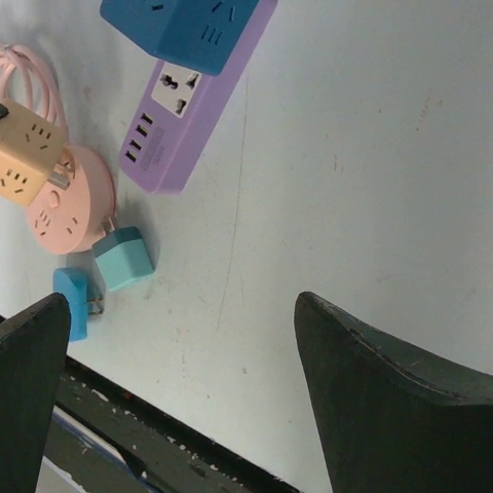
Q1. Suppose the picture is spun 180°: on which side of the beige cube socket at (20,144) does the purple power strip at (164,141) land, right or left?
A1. Left

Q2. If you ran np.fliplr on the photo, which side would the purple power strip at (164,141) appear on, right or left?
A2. Right

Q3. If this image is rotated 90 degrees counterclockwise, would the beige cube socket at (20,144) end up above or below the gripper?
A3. Below

